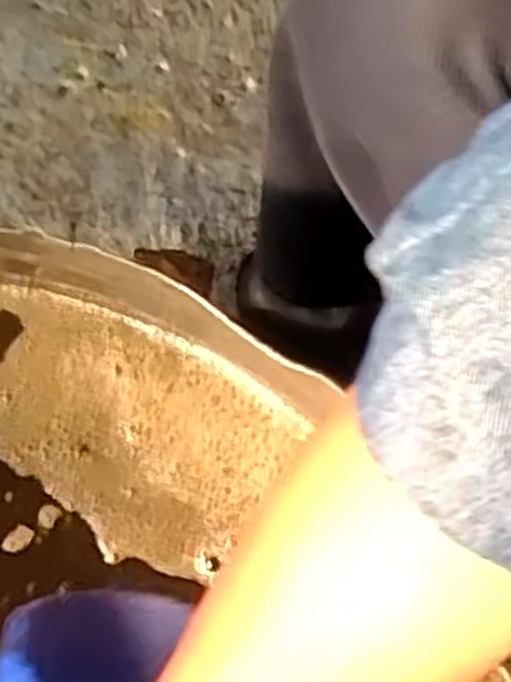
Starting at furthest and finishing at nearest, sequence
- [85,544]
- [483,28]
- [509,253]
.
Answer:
[85,544] > [483,28] > [509,253]

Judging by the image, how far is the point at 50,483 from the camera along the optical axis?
0.447 metres

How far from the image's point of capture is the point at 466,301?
18.4 cm

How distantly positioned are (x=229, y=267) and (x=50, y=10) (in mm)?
298

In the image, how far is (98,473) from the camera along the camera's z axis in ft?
1.471

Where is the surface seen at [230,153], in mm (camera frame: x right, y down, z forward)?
(-21, -160, 822)

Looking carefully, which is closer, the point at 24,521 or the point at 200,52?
the point at 24,521

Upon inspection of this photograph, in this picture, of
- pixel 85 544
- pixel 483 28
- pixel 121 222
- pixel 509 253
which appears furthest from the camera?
pixel 121 222

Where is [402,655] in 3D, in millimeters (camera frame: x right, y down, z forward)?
(35, 75, 234)

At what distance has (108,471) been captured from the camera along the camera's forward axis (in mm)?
449

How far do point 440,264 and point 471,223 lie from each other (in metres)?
0.010

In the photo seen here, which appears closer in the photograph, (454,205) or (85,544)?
(454,205)

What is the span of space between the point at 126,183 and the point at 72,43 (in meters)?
0.147

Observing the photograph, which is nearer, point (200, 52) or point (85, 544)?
point (85, 544)

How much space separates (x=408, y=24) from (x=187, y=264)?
31.8 cm

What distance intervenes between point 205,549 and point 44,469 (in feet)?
0.267

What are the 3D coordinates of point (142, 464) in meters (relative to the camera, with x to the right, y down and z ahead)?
(-0.051, 0.056, 0.449)

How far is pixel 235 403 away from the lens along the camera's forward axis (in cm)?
46.0

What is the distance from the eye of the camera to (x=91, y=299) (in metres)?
0.467

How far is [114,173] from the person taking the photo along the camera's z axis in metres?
0.805

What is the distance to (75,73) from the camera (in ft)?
2.742

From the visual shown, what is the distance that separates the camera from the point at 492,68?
266 mm

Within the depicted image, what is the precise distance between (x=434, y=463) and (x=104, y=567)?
0.270 meters
